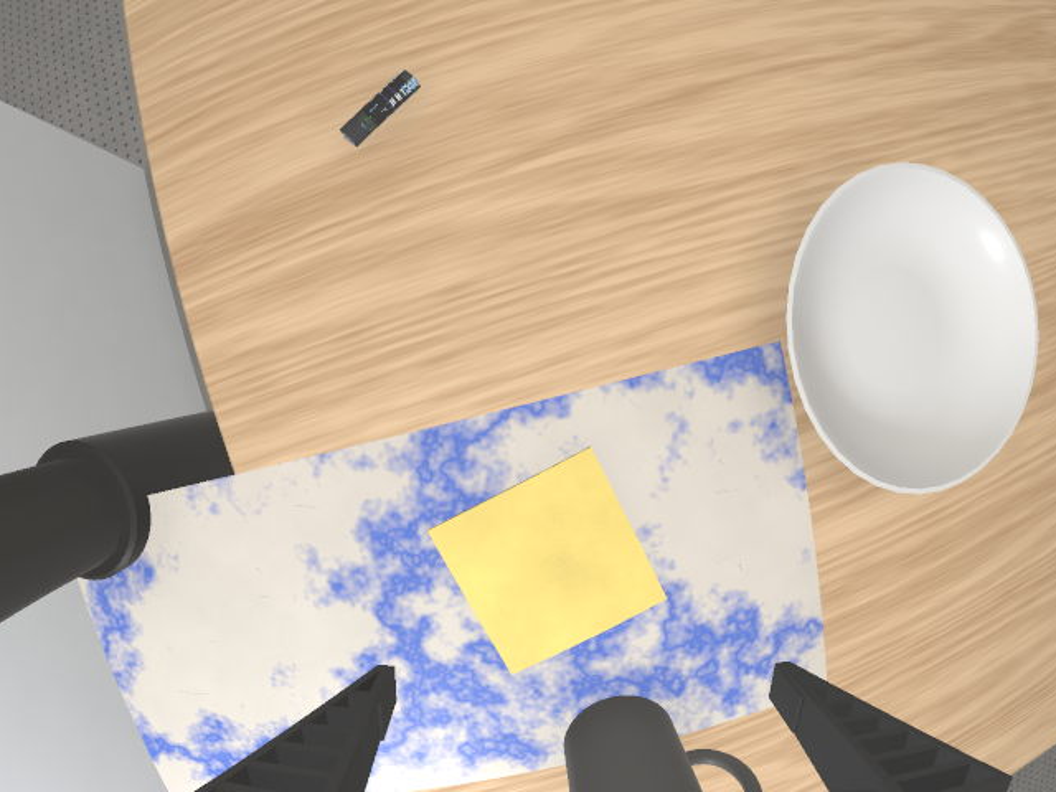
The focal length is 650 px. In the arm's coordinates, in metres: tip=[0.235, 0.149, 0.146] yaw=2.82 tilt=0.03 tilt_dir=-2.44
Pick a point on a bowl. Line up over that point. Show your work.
Bowl: at (911, 327)
Going straight down, the gripper lands at: (546, 508)
Offset right in the picture ≈ 0.223 m
Offset up in the picture ≈ 0.108 m
Picture right, in the arm's axes = (cos(yaw), sin(yaw)) = (cos(2.82), sin(2.82)) = (-0.949, 0.316)
Picture up, in the arm's axes = (-sin(yaw), cos(yaw)) = (-0.316, -0.949)
Move = offset right · picture right + offset up · picture up = 0.223 · (-0.949, 0.316) + 0.108 · (-0.316, -0.949) = (-0.246, -0.032) m
Goal = tip + move = (0.235, 0.149) + (-0.246, -0.032) = (-0.011, 0.117) m
Distance to move = √((-0.246)² + (-0.032)²) = 0.248 m
Lined up before the move (within 0.02 m)? 0.248 ≥ 0.02, so no
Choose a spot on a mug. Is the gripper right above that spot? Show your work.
Mug: at (637, 751)
Going straight down, the gripper lands at: (546, 508)
Offset right in the picture ≈ 0.049 m
Offset up in the picture ≈ -0.120 m
Picture right, in the arm's axes = (cos(yaw), sin(yaw)) = (cos(2.82), sin(2.82)) = (-0.949, 0.316)
Picture up, in the arm's axes = (-sin(yaw), cos(yaw)) = (-0.316, -0.949)
Move = offset right · picture right + offset up · picture up = 0.049 · (-0.949, 0.316) + (-0.120) · (-0.316, -0.949) = (-0.009, 0.129) m
Goal = tip + move = (0.235, 0.149) + (-0.009, 0.129) = (0.226, 0.278) m
Distance to move = √((-0.009)² + 0.129²) = 0.129 m
Lined up (within 0.02 m)? 0.129 ≥ 0.02, so no
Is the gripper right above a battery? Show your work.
Battery: at (380, 108)
Going straight down, the gripper lands at: (546, 508)
Offset right in the picture ≈ -0.096 m
Offset up in the picture ≈ 0.219 m
Picture right, in the arm's axes = (cos(yaw), sin(yaw)) = (cos(2.82), sin(2.82)) = (-0.949, 0.316)
Picture up, in the arm's axes = (-sin(yaw), cos(yaw)) = (-0.316, -0.949)
Move = offset right · picture right + offset up · picture up = -0.096 · (-0.949, 0.316) + 0.219 · (-0.316, -0.949) = (0.022, -0.238) m
Goal = tip + move = (0.235, 0.149) + (0.022, -0.238) = (0.257, -0.089) m
Distance to move = √(0.022² + (-0.238)²) = 0.239 m
Lined up (within 0.02 m)? 0.239 ≥ 0.02, so no
